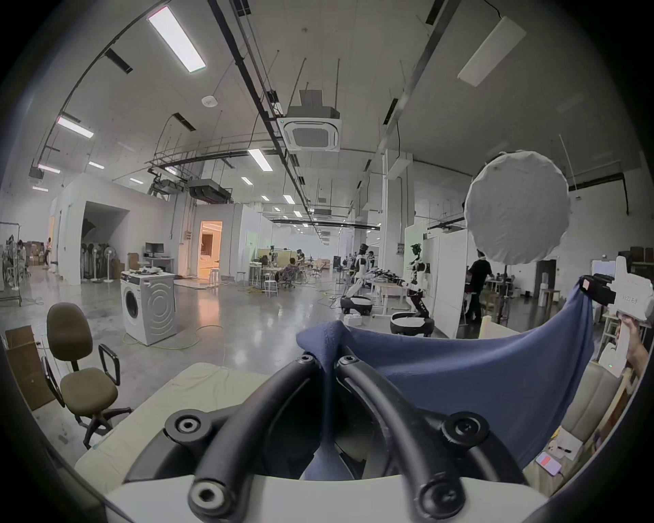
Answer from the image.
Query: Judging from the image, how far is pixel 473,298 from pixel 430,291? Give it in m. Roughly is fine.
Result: about 1.1 m
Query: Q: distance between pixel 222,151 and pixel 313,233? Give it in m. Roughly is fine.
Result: about 4.8 m
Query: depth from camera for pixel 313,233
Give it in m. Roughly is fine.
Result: about 7.7 m
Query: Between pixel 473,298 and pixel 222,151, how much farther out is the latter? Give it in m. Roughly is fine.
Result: about 2.2 m
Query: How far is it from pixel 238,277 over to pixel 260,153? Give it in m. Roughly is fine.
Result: about 4.6 m
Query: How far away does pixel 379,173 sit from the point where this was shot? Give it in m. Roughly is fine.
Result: about 6.7 m
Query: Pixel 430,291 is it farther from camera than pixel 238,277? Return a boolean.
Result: false
